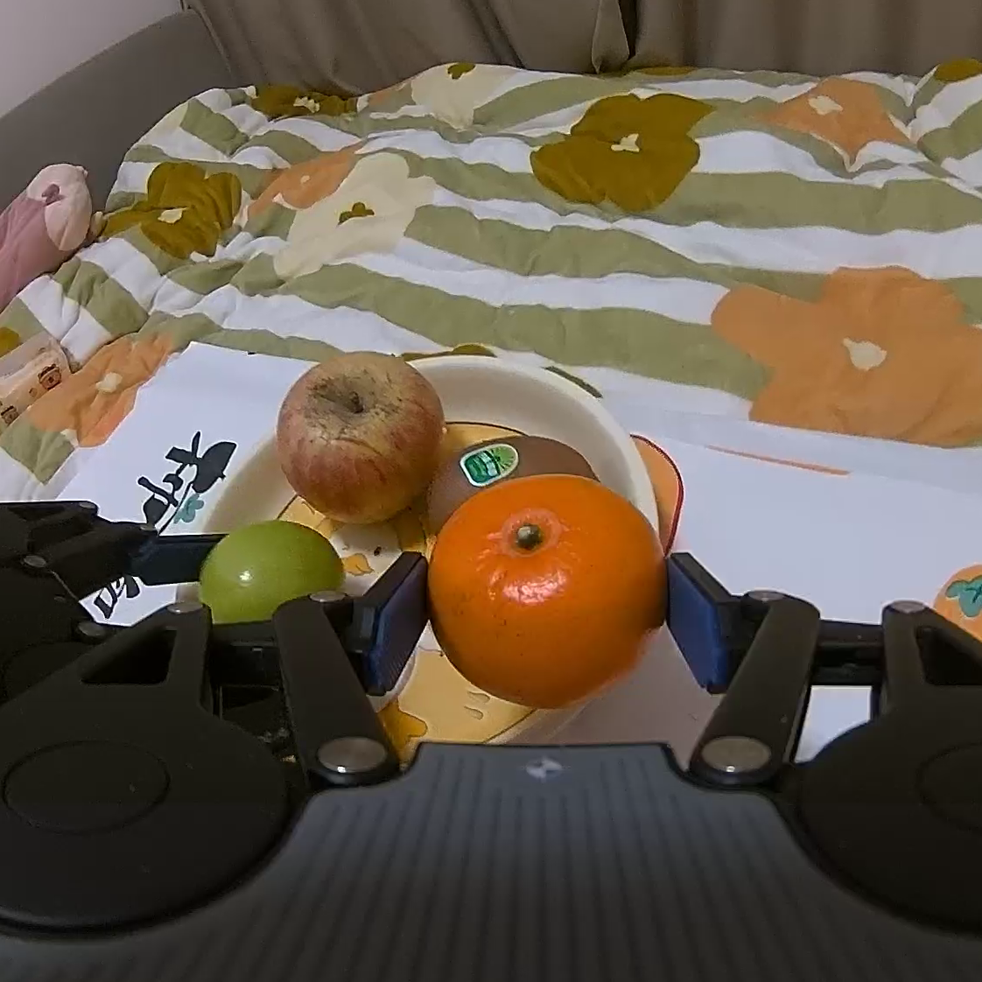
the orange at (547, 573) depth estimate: 12.2 cm
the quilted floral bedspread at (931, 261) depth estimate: 56.1 cm
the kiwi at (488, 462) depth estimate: 24.1 cm
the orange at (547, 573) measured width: 4.8 cm
